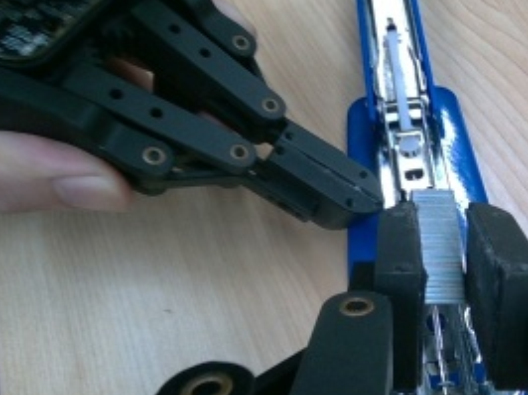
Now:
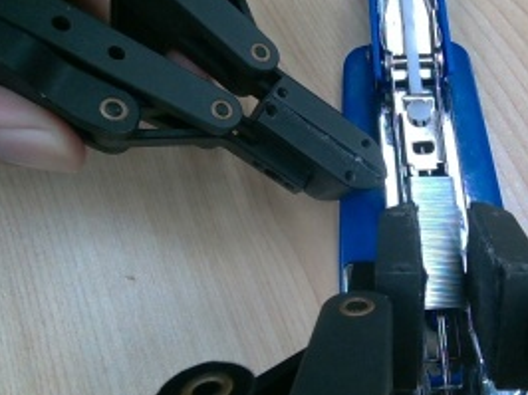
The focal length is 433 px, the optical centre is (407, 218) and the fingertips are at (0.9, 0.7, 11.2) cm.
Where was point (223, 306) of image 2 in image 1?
[247, 331]
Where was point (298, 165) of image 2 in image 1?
[306, 196]
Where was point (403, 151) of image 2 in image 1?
[398, 179]
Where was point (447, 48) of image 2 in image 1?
[432, 90]
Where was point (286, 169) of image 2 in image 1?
[296, 200]
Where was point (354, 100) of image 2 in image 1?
[356, 143]
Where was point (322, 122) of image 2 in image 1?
[324, 158]
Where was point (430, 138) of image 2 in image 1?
[420, 167]
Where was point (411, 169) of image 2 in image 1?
[405, 194]
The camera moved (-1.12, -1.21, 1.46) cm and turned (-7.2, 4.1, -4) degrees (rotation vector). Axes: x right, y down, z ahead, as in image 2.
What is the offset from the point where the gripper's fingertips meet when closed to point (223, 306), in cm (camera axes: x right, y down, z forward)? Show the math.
In image 1: (247, 331)
Lens distortion: small
Corrected for the turn = (247, 331) rotated by (7.2, -4.1, 4) degrees = (209, 264)
Shift in y = 264 − 306 = -42 px
Pixels from centre = 264 − 218 = 46 px
Depth = (focal length × move down − pixels from centre × move ahead) / shift = (433 × (-1.21) − 46 × 1.46) / (-42) = (-523.93 − 67.16) / (-42) = -591.09 / (-42) = 14.1 cm
Right of the camera = (x − centre x) × depth / focal length = (223 − 407) × 14.1 / 433 = -6.0 cm
Down from the camera = (y − centre y) × depth / focal length = (306 − 218) × 14.1 / 433 = 2.9 cm
Offset = (right, down, depth) − fingertips = (-6.0, 2.9, 14.1) − (0.9, 0.7, 11.2) = (-6.9, 2.2, 2.9) cm
Would the fingertips close on that exact spot? no
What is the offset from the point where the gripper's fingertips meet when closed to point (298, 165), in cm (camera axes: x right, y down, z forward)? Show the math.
In image 1: (306, 196)
Lens distortion: small
Corrected for the turn = (306, 196) rotated by (7.2, -4.1, 4) degrees = (275, 131)
Shift in y = 131 − 165 = -34 px
Pixels from centre = 131 − 218 = -87 px
Depth = (focal length × move down − pixels from centre × move ahead) / shift = (433 × (-1.21) − (-87) × 1.46) / (-34) = (-523.93 − (-127.02)) / (-34) = -396.91 / (-34) = 11.7 cm
Right of the camera = (x − centre x) × depth / focal length = (298 − 407) × 11.7 / 433 = -2.9 cm
Down from the camera = (y − centre y) × depth / focal length = (165 − 218) × 11.7 / 433 = -1.4 cm
Offset = (right, down, depth) − fingertips = (-2.9, -1.4, 11.7) − (0.9, 0.7, 11.2) = (-3.8, -2.1, 0.5) cm
Would the fingertips close on that exact spot? no
